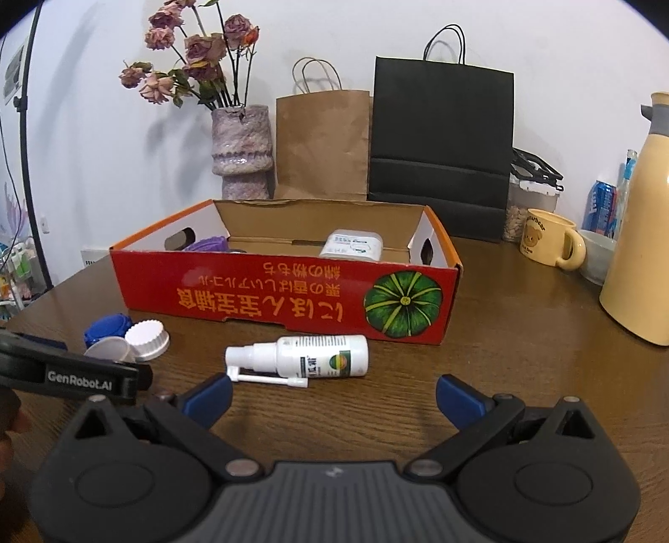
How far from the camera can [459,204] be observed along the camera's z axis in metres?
0.535

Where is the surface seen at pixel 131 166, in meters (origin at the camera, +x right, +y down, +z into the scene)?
(-0.657, -0.361, 0.823)

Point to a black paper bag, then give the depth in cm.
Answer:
(443, 138), 50.3 cm

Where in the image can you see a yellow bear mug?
(549,242)

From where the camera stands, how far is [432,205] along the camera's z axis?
21.68 inches

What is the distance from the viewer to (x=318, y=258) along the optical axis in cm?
23.3

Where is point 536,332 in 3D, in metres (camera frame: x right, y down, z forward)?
(0.207, 0.058, 0.267)

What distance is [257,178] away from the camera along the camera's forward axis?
653mm

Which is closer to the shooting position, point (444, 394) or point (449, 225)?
point (444, 394)

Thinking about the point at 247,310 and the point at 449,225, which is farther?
the point at 449,225

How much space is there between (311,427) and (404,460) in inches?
2.37

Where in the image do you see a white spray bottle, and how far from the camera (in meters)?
(304, 355), 0.202 meters

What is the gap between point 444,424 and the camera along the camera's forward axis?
0.173m

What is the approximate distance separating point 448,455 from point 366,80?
0.706 meters

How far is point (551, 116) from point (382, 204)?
0.490 meters

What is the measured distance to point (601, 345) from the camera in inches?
9.43

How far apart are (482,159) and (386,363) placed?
44.3cm

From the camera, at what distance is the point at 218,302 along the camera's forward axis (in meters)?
0.267

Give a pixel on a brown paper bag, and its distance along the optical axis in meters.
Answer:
(321, 147), 0.610 meters

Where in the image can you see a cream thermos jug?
(646, 235)

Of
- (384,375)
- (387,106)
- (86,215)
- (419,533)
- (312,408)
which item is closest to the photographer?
(419,533)

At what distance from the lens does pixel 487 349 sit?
246 mm
